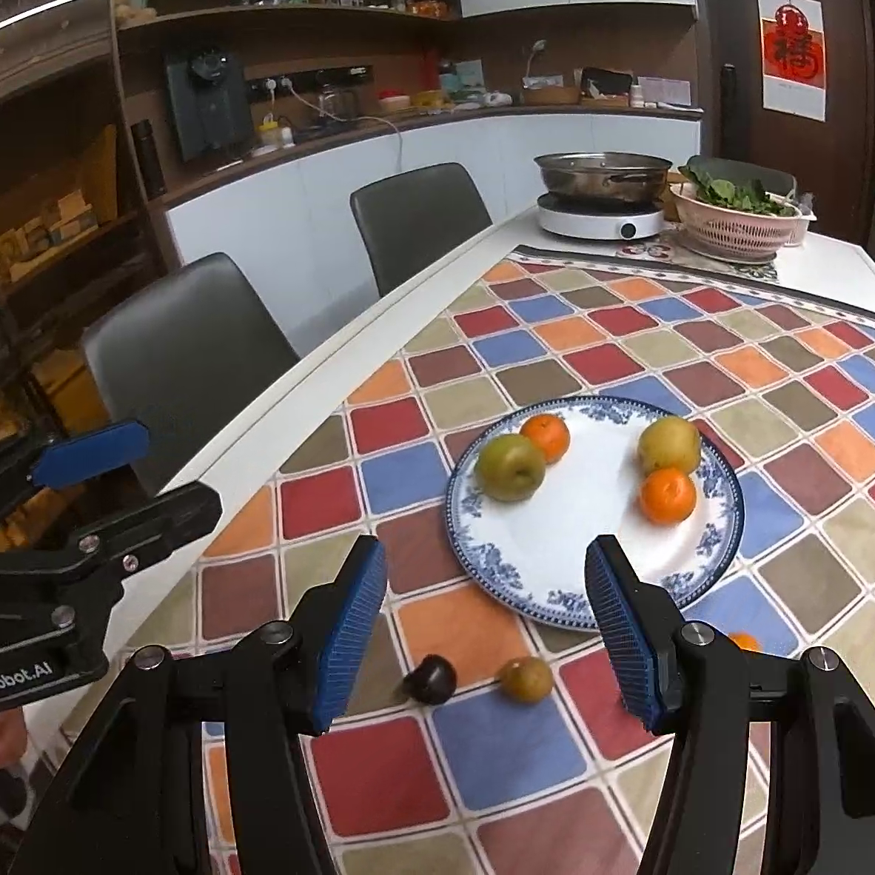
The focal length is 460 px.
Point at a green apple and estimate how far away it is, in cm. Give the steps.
Location: (509, 468)
Edge pixels: (475, 467), (545, 467)
Size in pixels = 545 − 475 = 70 px
Physical size ≈ 4.9 cm
Distance = focal length × physical size ÷ size in pixels = 460 × 4.9 ÷ 70 = 32.2 cm
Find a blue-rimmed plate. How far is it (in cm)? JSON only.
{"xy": [525, 548], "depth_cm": 29.6}
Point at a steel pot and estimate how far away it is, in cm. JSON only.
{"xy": [604, 178], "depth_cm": 66.2}
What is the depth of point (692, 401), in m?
0.40
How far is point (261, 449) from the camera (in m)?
0.41
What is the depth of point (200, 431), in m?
0.71
